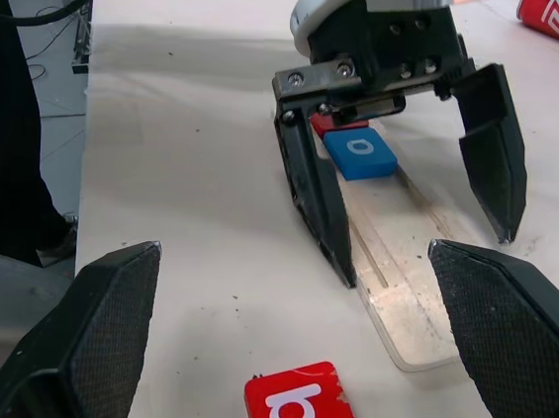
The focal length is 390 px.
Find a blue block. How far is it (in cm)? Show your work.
Location: (360, 153)
Edges: (332, 157), (390, 150)
Size in the image = sqrt((390 - 332)**2 + (157 - 150)**2) = 58 px
Physical size ~ 3.1 cm
Depth = focal length * physical size / size in the image = 390 * 3.1 / 58 = 20.8 cm
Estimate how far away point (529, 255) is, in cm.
16.8
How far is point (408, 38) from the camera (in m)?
0.141
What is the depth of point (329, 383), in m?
0.119
